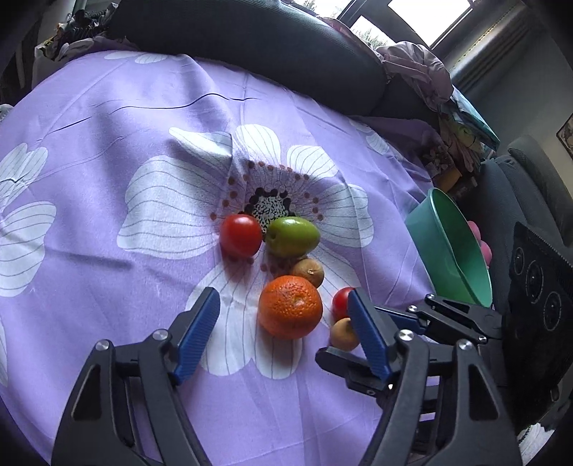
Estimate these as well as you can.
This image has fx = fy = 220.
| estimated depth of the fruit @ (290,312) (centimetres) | 12 |
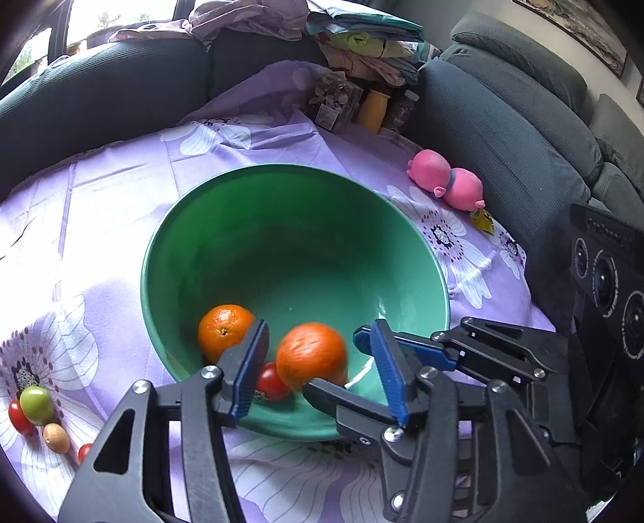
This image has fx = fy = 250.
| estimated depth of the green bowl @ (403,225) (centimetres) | 20 |
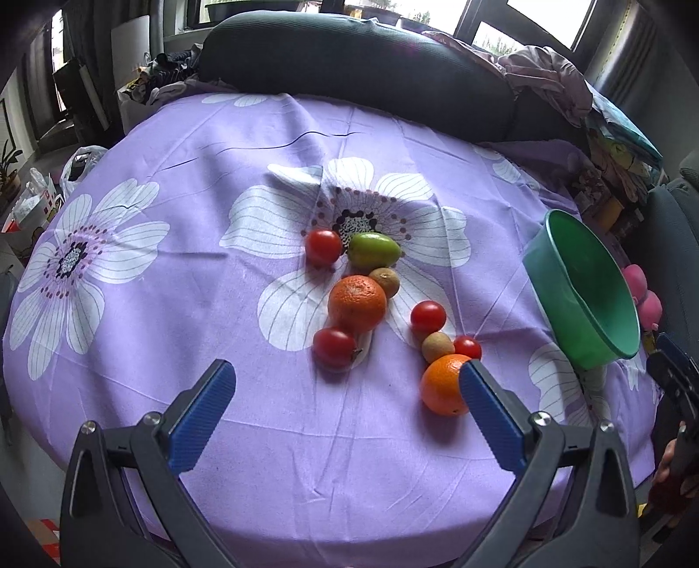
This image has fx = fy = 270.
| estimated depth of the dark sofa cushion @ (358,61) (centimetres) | 41 |
